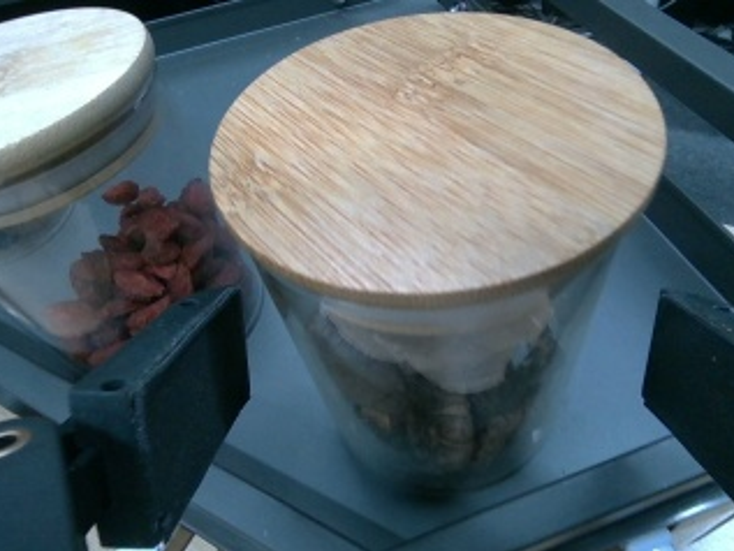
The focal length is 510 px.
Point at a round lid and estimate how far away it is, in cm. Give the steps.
Pixel: (438, 153)
Endpoints: (211, 159), (663, 159)
Size in pixels = 663 - 211 = 452 px
Physical size ≈ 6.6 cm
Depth = focal length × physical size / size in pixels = 510 × 6.6 / 452 = 7.4 cm
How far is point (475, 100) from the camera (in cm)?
8.2
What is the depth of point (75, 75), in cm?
10.1
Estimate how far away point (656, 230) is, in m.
0.173
